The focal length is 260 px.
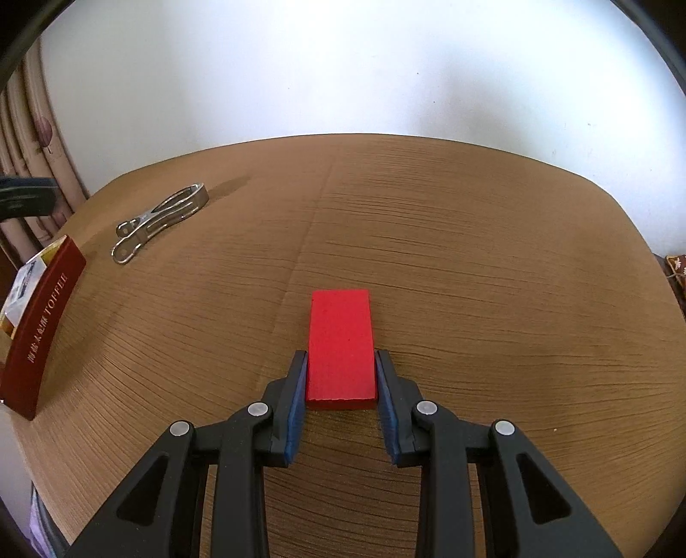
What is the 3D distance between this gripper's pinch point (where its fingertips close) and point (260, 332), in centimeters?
5.1

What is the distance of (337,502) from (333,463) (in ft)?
0.062

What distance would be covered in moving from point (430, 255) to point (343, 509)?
0.508 ft

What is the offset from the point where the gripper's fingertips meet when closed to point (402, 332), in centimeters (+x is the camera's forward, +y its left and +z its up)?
(0.7, -3.2, 1.5)

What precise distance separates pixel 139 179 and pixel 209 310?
486mm

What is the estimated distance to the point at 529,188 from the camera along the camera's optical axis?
21.8cm

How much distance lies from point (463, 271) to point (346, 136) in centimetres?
28.3

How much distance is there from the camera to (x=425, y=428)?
0.070 meters

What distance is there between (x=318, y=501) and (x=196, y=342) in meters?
0.114

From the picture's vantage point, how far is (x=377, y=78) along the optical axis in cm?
28.2

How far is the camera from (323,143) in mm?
321

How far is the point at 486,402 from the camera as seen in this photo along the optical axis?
107 mm

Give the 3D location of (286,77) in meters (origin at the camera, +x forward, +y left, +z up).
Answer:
(0.306, 0.083, 0.333)

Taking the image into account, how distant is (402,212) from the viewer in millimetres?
199

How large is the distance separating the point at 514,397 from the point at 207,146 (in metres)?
0.594

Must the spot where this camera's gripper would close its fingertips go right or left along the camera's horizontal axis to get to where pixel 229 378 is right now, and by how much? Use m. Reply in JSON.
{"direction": "left", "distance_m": 0.061}

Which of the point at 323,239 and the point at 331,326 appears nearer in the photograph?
the point at 331,326

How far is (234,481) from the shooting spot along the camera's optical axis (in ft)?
0.156

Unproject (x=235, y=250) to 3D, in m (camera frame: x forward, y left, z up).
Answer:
(0.192, 0.081, 0.033)

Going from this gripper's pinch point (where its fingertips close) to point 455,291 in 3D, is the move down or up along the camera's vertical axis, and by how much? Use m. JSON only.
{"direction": "up", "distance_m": 0.037}

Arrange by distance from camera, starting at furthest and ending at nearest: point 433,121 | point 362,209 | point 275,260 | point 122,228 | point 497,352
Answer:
point 433,121, point 122,228, point 362,209, point 275,260, point 497,352

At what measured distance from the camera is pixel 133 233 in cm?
22.1

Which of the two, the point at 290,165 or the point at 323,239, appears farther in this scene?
the point at 290,165

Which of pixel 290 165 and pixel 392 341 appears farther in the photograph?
pixel 290 165

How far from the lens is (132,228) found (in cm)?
23.0

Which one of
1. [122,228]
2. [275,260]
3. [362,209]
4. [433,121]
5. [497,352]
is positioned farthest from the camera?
[433,121]

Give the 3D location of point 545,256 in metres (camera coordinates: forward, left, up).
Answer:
(0.158, -0.157, 0.028)
